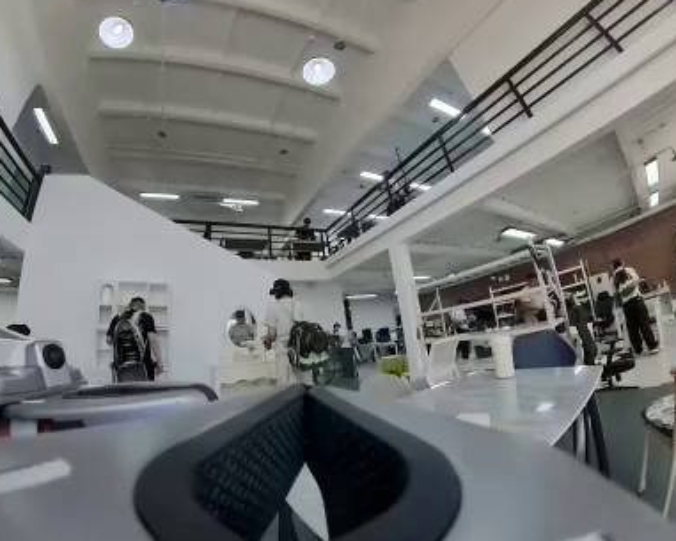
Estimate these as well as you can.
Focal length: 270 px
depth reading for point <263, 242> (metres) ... 6.10
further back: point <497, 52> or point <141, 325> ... point <497, 52>
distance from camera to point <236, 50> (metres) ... 3.98
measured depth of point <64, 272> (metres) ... 2.52
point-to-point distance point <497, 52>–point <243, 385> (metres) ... 5.59
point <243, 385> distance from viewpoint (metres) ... 3.24
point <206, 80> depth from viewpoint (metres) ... 4.36
